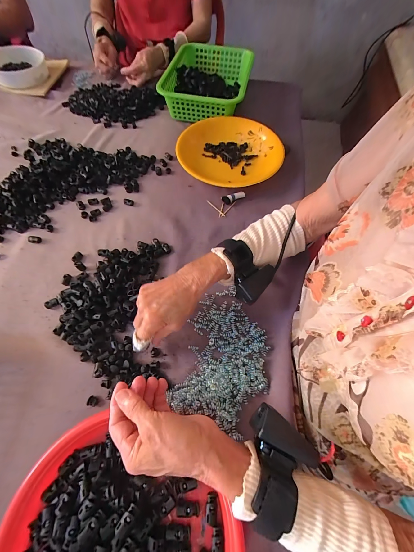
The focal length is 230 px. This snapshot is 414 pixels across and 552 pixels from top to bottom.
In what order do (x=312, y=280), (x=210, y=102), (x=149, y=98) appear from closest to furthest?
(x=312, y=280), (x=210, y=102), (x=149, y=98)

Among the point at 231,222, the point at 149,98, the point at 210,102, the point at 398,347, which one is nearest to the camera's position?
the point at 398,347

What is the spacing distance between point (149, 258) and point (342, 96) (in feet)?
5.881

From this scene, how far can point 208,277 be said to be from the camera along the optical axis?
1.017 feet

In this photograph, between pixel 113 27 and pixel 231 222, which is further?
pixel 113 27

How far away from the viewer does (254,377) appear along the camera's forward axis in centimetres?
33.0

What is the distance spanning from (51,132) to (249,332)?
0.724 metres

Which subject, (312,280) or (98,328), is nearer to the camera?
(312,280)

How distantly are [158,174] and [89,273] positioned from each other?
0.925ft

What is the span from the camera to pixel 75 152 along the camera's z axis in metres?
0.527

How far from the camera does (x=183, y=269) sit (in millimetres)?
324

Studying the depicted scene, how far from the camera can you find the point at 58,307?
1.248ft

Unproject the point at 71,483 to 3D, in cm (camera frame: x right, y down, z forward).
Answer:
(-16.2, 24.7, 26.8)

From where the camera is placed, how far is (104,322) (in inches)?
14.21

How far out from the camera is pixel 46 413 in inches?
12.48

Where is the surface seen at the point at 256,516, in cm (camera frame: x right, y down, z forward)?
(4.2, 20.4, 19.1)

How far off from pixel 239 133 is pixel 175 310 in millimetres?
517

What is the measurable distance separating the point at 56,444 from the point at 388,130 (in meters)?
0.499

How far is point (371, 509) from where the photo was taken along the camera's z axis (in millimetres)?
206

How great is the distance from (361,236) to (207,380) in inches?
10.59

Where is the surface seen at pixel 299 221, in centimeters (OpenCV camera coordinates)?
(14.2, -8.3, 34.6)

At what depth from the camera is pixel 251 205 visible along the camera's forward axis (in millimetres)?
503

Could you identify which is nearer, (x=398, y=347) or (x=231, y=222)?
(x=398, y=347)
